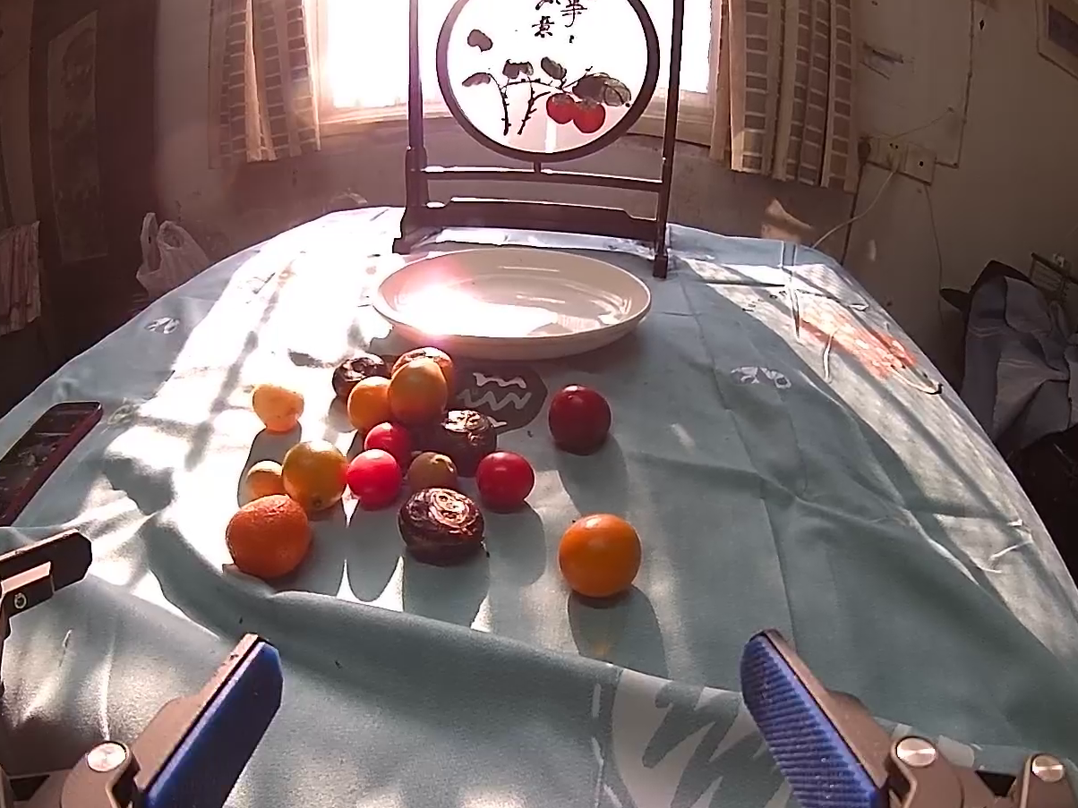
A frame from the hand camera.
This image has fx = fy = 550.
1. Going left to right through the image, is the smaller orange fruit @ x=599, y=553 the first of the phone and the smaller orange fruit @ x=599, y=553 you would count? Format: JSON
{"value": "no"}
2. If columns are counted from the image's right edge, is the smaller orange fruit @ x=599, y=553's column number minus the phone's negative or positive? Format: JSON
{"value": "negative"}
